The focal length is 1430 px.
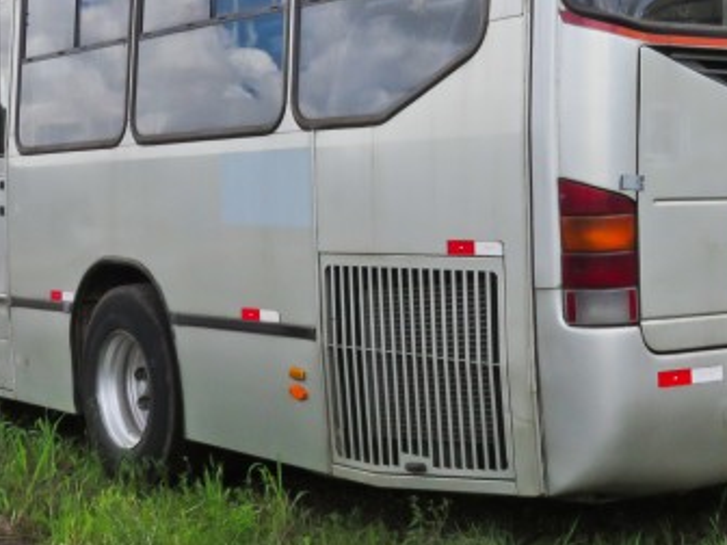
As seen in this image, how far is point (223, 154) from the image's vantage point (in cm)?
636

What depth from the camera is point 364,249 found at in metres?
5.52

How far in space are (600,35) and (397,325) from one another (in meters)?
1.36

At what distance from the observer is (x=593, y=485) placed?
484 cm

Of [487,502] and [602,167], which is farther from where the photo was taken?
[487,502]

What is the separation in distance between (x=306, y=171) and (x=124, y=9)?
190 cm

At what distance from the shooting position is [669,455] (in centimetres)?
489

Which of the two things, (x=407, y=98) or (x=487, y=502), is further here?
(x=487, y=502)

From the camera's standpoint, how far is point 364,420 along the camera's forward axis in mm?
5580

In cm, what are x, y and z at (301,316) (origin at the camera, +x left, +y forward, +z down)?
(25, 589, 18)

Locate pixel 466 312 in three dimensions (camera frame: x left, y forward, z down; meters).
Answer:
(-0.37, 5.11, 0.14)

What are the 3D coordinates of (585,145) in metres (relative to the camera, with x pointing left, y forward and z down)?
(-0.74, 4.77, -0.42)

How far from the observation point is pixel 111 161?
284 inches

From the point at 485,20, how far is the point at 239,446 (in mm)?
2367

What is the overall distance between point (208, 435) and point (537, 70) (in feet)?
8.58

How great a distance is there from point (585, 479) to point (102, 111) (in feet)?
11.8

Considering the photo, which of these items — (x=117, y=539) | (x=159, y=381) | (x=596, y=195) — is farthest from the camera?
(x=159, y=381)

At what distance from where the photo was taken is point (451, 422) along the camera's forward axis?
5203mm

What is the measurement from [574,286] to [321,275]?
1.32 m

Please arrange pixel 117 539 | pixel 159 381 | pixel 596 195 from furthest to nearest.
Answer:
pixel 159 381 > pixel 117 539 > pixel 596 195

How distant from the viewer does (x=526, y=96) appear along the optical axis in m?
4.86

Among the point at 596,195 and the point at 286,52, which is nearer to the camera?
the point at 596,195

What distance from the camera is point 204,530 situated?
578 cm
